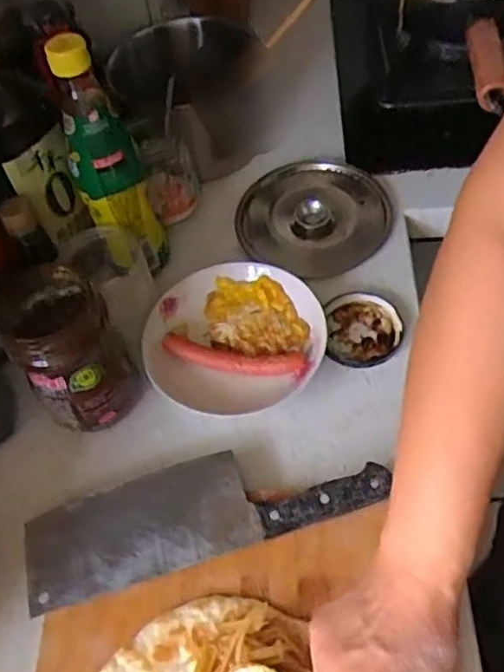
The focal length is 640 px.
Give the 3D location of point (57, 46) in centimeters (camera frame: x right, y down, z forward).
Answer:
(-15.4, -22.9, 50.2)

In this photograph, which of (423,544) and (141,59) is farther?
(141,59)

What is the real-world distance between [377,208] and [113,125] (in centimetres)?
32.1

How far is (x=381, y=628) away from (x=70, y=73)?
46.3 cm

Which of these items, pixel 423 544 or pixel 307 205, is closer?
pixel 423 544

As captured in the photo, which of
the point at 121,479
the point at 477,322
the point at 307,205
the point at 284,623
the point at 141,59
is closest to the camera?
the point at 477,322

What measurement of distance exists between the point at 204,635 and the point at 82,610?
0.094 m

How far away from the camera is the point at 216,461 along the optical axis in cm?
54.4

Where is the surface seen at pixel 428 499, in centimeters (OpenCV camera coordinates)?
(10.4, 9.6, 38.3)

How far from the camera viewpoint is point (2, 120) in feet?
1.915

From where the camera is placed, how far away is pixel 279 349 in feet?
2.035

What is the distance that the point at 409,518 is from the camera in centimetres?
38.9

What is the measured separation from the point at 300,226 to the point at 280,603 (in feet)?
1.333

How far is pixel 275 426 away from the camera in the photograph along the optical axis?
585mm

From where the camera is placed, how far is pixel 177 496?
20.90 inches

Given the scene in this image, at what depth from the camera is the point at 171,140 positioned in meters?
0.715

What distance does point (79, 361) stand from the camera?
50.3 cm

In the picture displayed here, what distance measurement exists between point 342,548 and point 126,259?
358 millimetres

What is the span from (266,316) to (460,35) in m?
0.492

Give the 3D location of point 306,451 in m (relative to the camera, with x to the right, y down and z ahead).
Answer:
(0.048, 0.101, 0.571)

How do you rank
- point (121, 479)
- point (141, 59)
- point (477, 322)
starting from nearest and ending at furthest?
point (477, 322) < point (121, 479) < point (141, 59)

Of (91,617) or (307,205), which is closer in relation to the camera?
(91,617)

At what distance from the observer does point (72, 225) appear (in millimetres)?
641
